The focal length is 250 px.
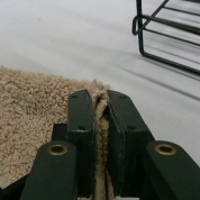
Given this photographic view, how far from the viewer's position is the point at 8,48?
0.950 feet

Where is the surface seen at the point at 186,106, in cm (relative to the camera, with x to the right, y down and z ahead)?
(6.9, 0.5, 20.6)

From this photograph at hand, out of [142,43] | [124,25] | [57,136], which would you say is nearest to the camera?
[57,136]

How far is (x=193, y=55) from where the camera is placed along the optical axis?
9.38 inches

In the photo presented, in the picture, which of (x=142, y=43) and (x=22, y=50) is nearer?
(x=142, y=43)

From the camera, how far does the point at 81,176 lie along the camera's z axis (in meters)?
0.08

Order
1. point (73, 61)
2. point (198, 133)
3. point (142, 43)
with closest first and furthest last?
point (198, 133), point (142, 43), point (73, 61)

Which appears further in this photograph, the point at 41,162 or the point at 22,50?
the point at 22,50

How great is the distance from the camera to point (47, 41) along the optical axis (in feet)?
0.94

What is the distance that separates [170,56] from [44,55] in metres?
0.13

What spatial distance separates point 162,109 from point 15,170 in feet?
0.41

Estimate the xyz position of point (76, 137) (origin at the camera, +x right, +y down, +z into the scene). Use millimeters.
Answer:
(-7, 11, 74)

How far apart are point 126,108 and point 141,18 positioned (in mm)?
145

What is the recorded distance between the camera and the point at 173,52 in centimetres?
24.5

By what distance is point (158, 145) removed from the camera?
0.07 m

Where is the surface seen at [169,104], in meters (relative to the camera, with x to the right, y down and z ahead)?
(0.057, 0.003, 0.209)

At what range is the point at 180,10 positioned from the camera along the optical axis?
28.2 cm

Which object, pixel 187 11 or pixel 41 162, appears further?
pixel 187 11

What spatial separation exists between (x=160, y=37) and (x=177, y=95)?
78 millimetres

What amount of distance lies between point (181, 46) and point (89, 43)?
9.6 cm

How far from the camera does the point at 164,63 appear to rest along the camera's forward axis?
0.778 ft

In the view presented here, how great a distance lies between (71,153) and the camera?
67 millimetres

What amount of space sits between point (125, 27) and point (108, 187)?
0.723 feet
